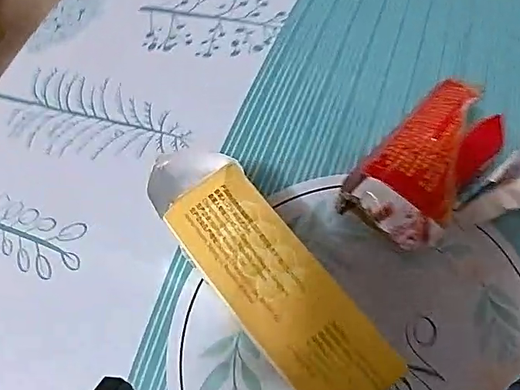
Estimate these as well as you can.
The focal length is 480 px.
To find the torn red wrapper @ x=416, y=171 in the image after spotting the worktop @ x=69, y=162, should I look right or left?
Right.
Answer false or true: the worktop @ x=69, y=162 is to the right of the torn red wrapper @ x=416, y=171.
False.
